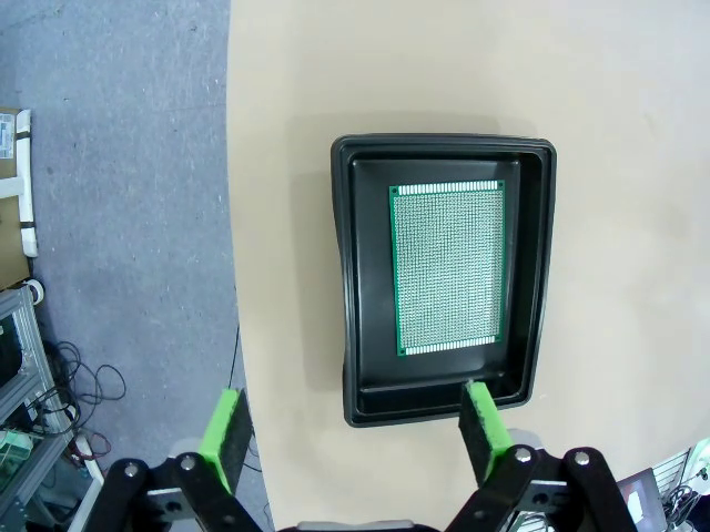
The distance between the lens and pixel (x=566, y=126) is 25 cm.
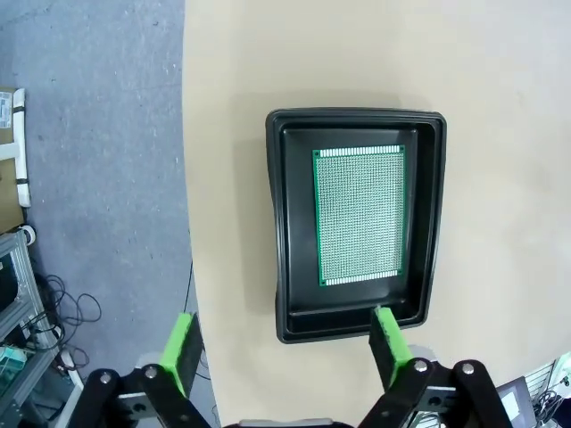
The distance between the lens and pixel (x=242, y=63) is 23 cm.
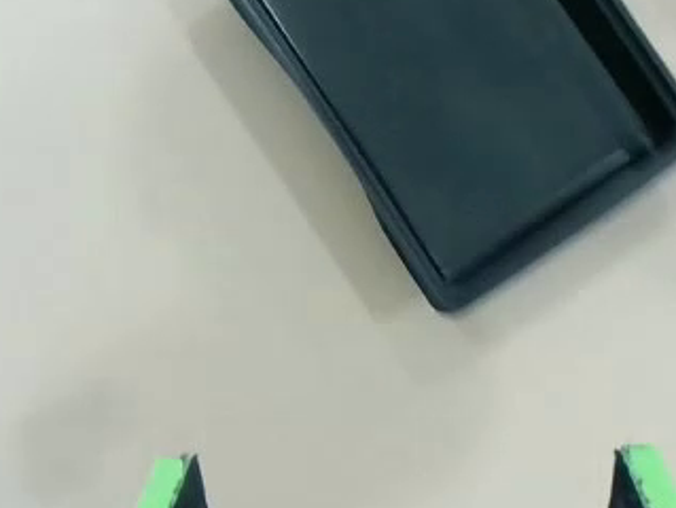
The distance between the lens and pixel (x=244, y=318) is 32 cm.
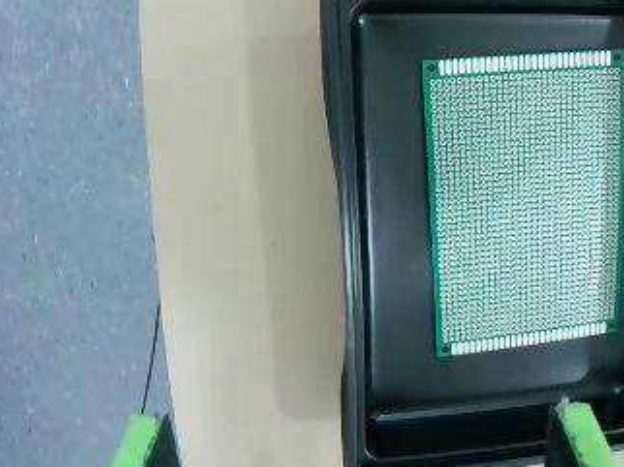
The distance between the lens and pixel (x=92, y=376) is 125 cm.
